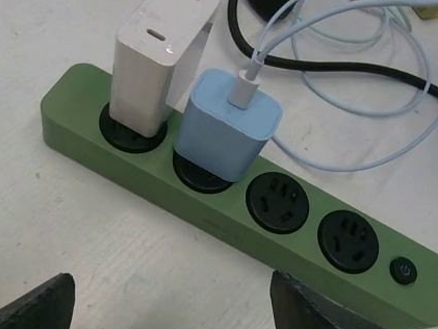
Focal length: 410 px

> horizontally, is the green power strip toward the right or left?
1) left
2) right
2) right
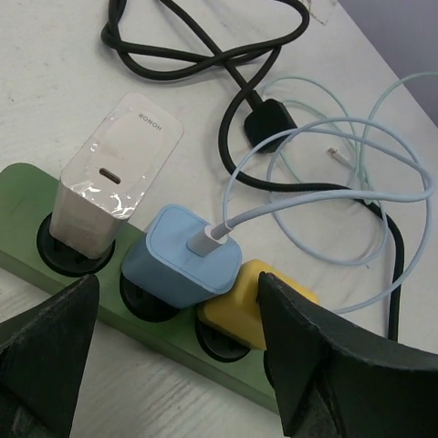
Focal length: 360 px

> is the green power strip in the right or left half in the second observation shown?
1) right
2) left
2) left
